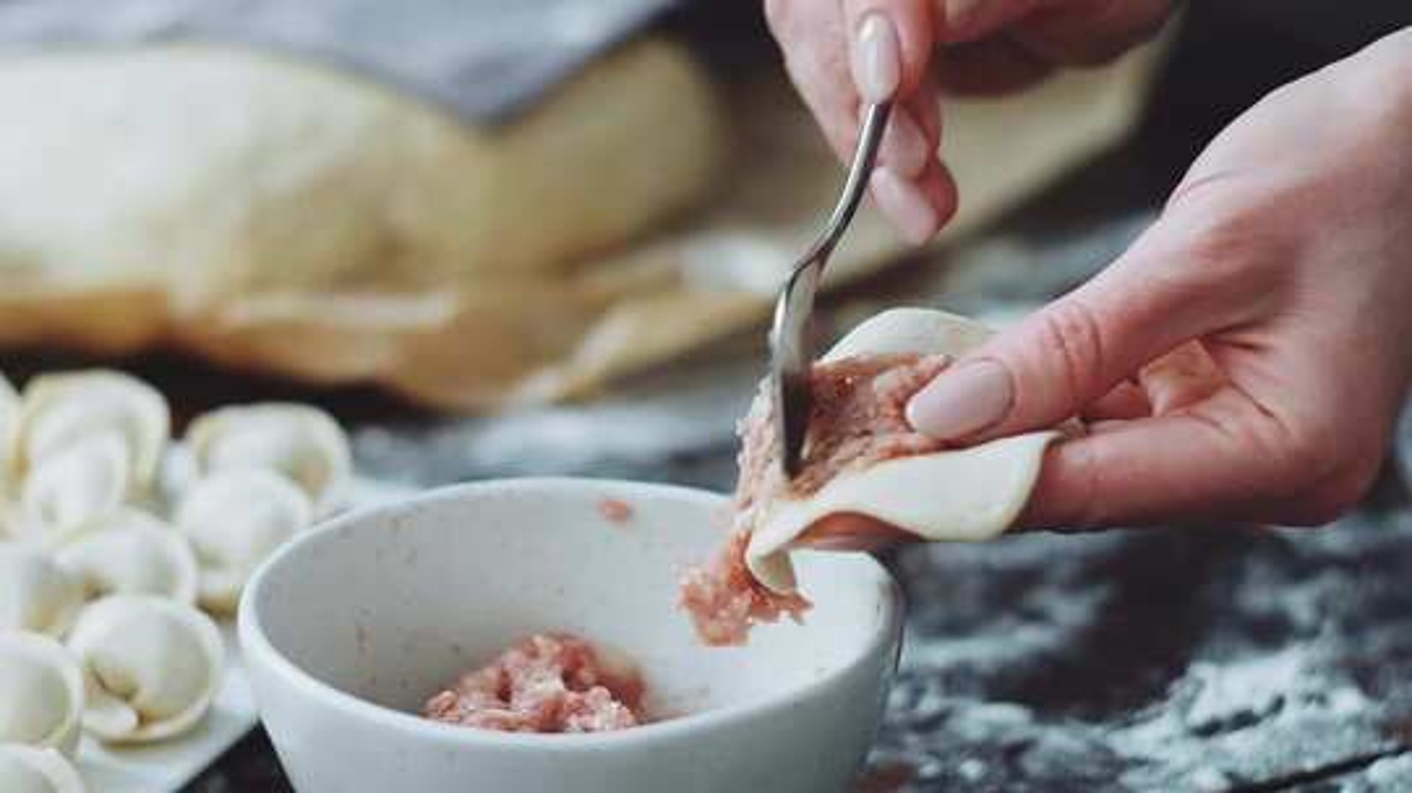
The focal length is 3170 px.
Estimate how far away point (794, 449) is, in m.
0.546
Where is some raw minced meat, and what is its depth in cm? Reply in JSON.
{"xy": [828, 452], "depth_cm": 54.8}
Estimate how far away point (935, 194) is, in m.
0.661
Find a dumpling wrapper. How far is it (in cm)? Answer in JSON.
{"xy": [917, 478], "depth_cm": 52.7}
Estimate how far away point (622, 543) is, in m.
0.605
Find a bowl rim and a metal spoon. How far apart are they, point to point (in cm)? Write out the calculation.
Bowl rim: pixel (541, 739), depth ≈ 50.7 cm
Metal spoon: pixel (802, 303), depth ≈ 55.1 cm
Offset across the image ≈ 8.3 cm
Depth offset = 55.1 - 50.7 = 4.4 cm
Distance = √(offset across the image² + depth offset²) = √(8.3² + 4.4²) = 9.4 cm
